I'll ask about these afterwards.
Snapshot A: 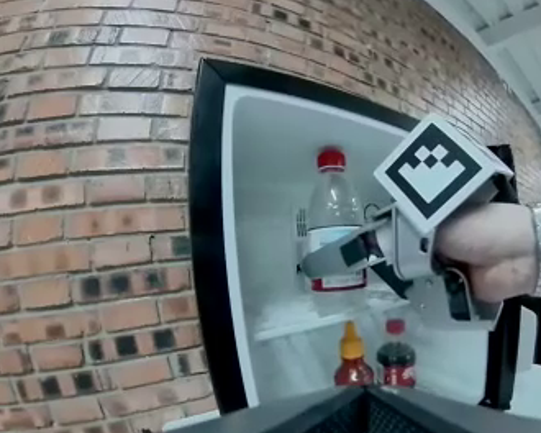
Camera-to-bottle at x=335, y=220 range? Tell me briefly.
About 25.1 centimeters.
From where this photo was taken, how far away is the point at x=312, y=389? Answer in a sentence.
It's 37.2 centimeters away.
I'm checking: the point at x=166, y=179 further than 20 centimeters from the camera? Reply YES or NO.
YES
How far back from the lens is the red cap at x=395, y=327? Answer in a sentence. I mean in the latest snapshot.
I'd say 29.4 centimeters.
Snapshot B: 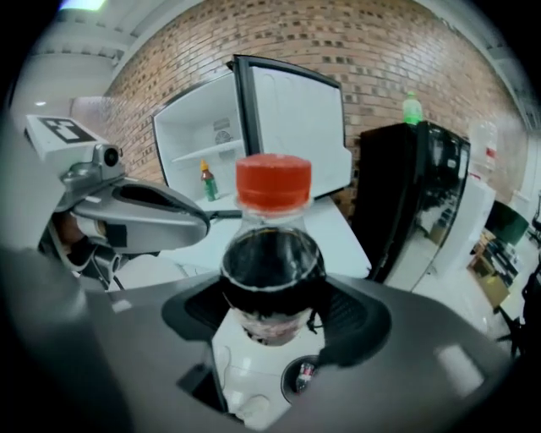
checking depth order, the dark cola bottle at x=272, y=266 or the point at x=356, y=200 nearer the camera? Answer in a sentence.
It's the dark cola bottle at x=272, y=266.
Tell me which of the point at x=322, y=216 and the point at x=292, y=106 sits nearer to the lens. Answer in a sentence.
It's the point at x=292, y=106.
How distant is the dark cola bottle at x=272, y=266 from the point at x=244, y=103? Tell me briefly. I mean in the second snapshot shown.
Around 34.3 centimeters, point to point.
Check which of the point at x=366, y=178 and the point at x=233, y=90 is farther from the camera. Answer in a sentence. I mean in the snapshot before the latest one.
My answer is the point at x=366, y=178.
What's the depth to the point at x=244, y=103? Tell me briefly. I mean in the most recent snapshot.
Maybe 24.3 centimeters.
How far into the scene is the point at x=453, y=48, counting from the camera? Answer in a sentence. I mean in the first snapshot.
It's about 108.9 centimeters away.
